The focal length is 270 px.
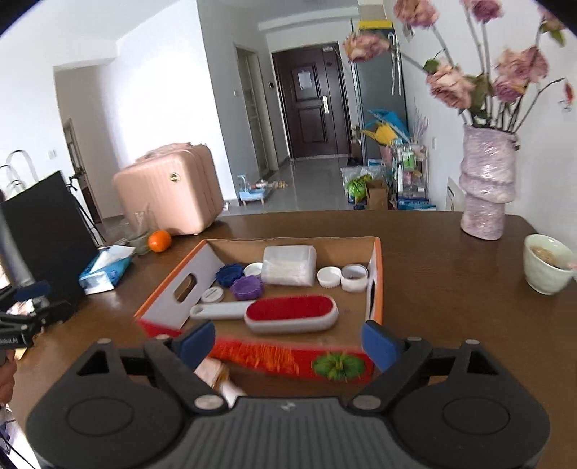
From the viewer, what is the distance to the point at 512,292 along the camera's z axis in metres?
0.331

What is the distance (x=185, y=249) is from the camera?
2.124 ft

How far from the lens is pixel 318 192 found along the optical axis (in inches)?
121.24

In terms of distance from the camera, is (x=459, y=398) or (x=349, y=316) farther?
(x=349, y=316)

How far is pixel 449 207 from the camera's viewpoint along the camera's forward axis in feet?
4.163

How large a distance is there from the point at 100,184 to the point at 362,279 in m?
4.439

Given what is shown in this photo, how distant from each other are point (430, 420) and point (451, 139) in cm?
157.1

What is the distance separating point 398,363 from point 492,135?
0.505 m

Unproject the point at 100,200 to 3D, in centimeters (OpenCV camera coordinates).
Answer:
(-311.0, -99.4, 351.3)

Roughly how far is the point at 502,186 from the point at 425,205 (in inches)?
56.51

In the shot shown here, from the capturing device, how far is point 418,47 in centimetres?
131.0

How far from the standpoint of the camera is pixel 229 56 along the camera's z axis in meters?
2.518

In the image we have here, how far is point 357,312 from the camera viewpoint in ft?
1.233

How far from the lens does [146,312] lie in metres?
0.349

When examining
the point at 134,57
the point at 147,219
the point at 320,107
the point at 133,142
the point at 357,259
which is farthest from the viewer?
the point at 320,107

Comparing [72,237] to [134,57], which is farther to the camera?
[134,57]

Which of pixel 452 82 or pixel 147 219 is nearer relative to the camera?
pixel 452 82

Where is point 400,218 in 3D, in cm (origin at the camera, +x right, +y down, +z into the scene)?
(26.3, -10.2, 60.1)

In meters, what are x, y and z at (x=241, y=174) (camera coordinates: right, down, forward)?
(-0.587, -1.045, 3.104)

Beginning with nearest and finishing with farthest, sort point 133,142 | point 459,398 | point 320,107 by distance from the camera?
point 459,398 → point 133,142 → point 320,107

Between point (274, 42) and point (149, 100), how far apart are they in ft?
8.431

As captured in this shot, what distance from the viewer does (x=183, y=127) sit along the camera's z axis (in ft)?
8.492

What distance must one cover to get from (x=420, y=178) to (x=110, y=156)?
387.1 cm
